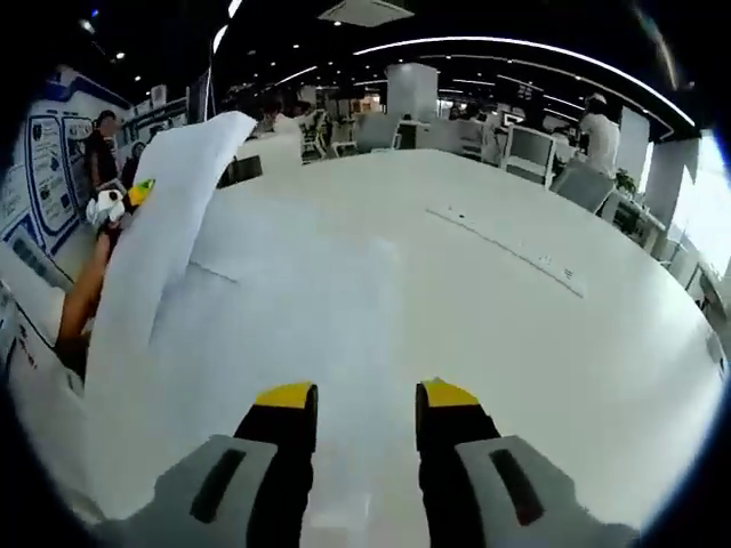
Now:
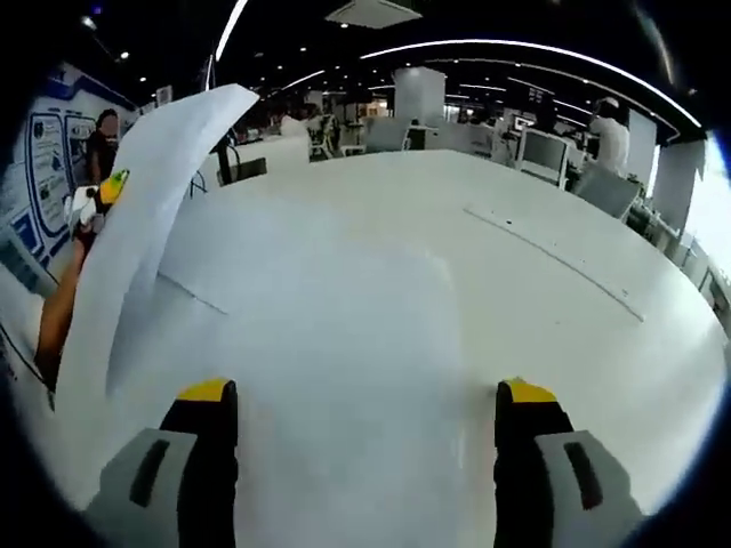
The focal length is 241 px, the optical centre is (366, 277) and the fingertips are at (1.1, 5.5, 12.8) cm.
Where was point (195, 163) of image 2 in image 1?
[214, 182]
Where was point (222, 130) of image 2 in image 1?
[231, 153]
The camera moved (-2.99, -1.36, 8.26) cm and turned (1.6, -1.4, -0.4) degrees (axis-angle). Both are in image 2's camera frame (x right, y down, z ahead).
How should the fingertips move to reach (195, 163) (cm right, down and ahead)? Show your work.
Match in image 1: (214, 182)
Lens distortion: too large to triangulate
Depth: about 16.1 cm
Right of the camera: about -15.6 cm
Down from the camera: about -10.4 cm
From the fingertips = (right, down, depth) - fingertips = (-15.6, -10.4, 16.1) - (1.1, 5.5, 12.8) = (-16.7, -15.9, 3.3) cm
Between the fingers? no
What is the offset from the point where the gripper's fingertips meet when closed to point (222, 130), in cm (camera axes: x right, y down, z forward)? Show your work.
Match in image 1: (231, 153)
Lens distortion: too large to triangulate
Depth: about 17.6 cm
Right of the camera: about -14.4 cm
Down from the camera: about -14.7 cm
From the fingertips = (right, down, depth) - fingertips = (-14.4, -14.7, 17.6) - (1.1, 5.5, 12.8) = (-15.5, -20.2, 4.8) cm
Between the fingers? no
